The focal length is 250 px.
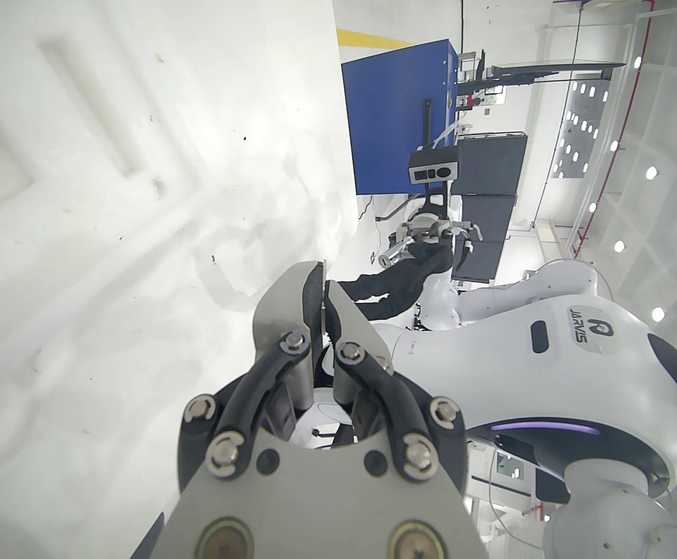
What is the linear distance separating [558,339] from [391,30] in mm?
3359

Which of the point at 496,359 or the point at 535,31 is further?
the point at 535,31

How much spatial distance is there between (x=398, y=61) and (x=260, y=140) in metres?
0.60

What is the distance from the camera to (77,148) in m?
0.18

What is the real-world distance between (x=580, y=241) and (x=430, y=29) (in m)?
5.31

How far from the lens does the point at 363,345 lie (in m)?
0.09

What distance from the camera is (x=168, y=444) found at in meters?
0.29

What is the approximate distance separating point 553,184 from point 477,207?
3189mm

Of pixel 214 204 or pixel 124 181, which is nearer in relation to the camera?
pixel 124 181

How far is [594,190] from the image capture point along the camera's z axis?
15.395 feet

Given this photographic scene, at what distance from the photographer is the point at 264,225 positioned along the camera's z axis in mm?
396

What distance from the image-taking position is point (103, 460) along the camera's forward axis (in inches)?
8.72

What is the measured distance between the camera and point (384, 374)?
7.9 centimetres

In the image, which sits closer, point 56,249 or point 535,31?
point 56,249

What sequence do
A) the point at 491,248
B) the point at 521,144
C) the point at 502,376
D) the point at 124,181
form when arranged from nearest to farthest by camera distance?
the point at 124,181 → the point at 502,376 → the point at 521,144 → the point at 491,248

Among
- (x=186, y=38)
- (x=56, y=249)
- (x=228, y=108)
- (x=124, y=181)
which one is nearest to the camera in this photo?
(x=56, y=249)

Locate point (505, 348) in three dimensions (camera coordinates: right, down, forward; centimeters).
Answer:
(31.2, 11.0, 42.2)

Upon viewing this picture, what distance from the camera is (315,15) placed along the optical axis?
0.44m

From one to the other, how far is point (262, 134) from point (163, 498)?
0.50m

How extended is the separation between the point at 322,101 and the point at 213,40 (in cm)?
27.7

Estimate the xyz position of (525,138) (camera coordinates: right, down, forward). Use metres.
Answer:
(2.484, -1.787, 2.939)

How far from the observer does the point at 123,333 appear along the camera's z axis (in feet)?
0.76

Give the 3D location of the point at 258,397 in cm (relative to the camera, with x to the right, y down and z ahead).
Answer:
(-1.9, 3.3, 7.4)
